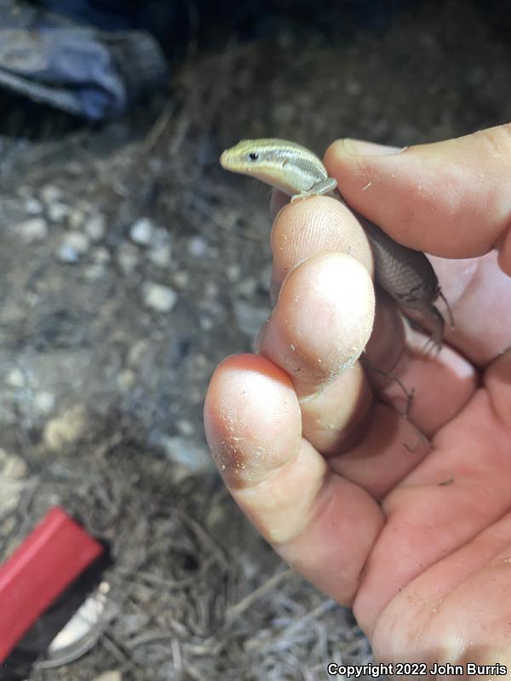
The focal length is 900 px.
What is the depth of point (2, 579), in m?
0.16
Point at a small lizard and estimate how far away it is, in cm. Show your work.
Position in the image: (315, 181)
Edge pixels: (242, 140), (451, 317)
Apparent size = √((451 - 242)² + (317 - 140)²) = 274 px
True size ≈ 4.9 cm
Distance from the camera = focal length × true size / apparent size = 900 × 4.9 / 274 = 16.1 cm
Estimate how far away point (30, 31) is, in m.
0.23
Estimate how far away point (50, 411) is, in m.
0.20
